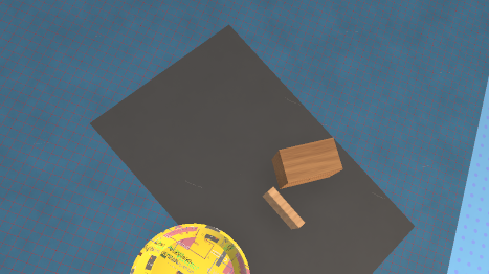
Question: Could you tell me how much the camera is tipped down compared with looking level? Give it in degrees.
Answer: 73 deg.

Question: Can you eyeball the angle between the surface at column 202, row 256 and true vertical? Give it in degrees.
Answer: 90 deg.

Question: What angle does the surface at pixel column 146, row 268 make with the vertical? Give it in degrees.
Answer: 15 deg.

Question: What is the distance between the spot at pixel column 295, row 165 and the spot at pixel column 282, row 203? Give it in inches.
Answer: 2 inches.

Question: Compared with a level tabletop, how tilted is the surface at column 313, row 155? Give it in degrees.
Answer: 0 deg.

